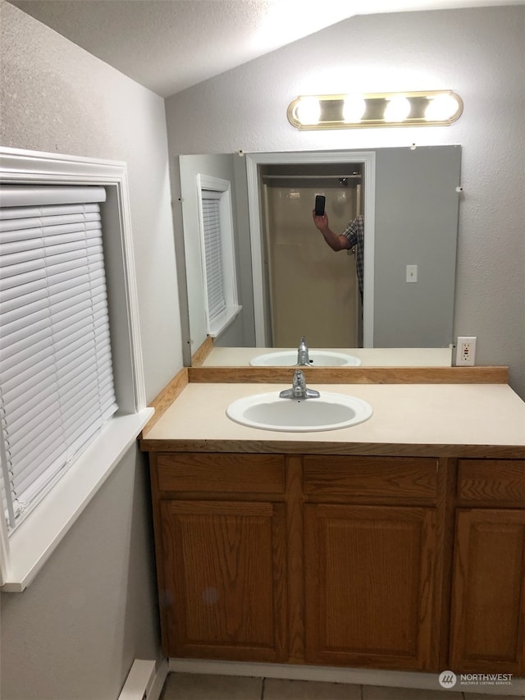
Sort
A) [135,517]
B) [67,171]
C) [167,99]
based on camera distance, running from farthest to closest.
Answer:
[167,99] → [135,517] → [67,171]

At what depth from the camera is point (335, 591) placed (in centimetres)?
193

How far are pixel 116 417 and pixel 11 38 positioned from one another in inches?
40.8

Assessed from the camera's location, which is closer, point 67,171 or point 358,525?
point 67,171

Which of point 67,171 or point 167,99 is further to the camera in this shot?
point 167,99

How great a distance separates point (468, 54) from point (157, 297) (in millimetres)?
1345

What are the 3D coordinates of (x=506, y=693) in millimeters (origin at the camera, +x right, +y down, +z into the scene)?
(786, 1107, 1972)

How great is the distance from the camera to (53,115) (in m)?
1.32

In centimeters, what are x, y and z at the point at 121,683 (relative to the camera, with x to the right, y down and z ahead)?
(-39, 93, 171)

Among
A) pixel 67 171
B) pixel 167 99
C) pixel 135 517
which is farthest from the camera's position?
pixel 167 99

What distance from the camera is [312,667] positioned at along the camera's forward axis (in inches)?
80.8

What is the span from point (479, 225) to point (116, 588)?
171 cm

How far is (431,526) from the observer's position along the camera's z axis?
1.84 meters

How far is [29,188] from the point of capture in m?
1.26

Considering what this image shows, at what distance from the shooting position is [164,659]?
2.08m

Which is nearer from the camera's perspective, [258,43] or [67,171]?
[67,171]

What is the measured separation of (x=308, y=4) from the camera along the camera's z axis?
1.74m

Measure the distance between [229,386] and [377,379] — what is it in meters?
0.57

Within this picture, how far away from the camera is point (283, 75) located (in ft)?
7.17

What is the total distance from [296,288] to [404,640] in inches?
49.9

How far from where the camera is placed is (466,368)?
231cm

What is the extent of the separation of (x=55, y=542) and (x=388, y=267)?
1.56m

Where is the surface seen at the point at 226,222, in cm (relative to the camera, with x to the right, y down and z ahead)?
(-14, -48, 233)
